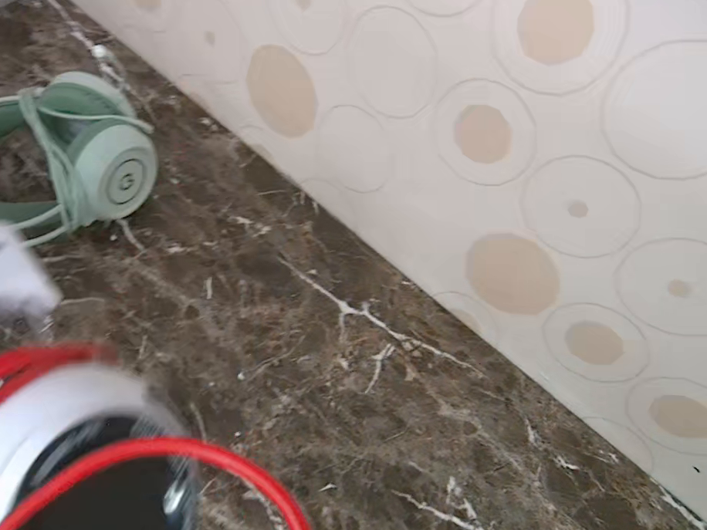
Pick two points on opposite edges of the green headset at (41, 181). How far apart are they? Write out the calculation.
True size: about 16.5 cm
Edges: (11, 96), (60, 235)
Apparent size = sqrt((60 - 11)^2 + (235 - 96)^2) = 147 px
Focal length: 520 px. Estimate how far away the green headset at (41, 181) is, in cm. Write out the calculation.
Distance from the camera = focal length * true size / apparent size = 520 * 16.5 / 147 = 58.4 cm
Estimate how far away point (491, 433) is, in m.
0.587
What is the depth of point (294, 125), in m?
0.642
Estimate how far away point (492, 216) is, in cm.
55.3
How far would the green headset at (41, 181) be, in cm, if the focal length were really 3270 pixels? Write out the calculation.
Distance from the camera = focal length * true size / apparent size = 3270 * 16.5 / 147 = 367.0 cm
